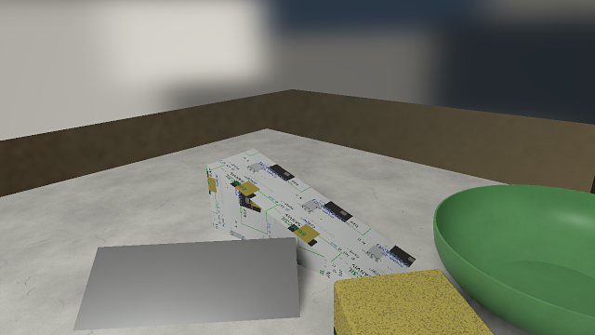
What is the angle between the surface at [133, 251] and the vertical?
59°.
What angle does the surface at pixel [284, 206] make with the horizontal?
20°.
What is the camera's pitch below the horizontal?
20°.
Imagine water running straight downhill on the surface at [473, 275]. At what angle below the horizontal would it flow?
87°.
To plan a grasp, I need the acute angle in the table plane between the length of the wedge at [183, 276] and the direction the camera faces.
88°.
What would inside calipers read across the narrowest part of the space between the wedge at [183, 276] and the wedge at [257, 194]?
0.8 centimeters.
